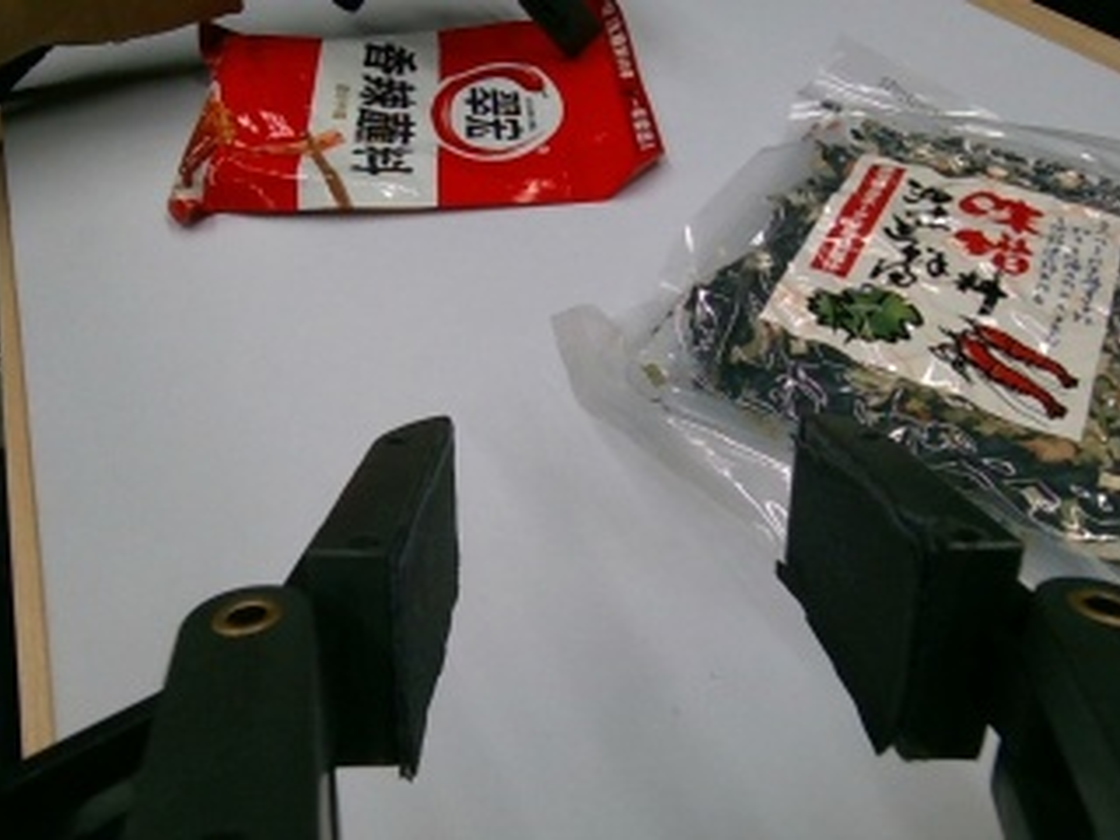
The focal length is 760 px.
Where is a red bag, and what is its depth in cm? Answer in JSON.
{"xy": [453, 117], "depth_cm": 36.3}
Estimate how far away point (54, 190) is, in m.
0.341
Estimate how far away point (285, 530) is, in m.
0.225
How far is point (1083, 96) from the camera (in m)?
0.363
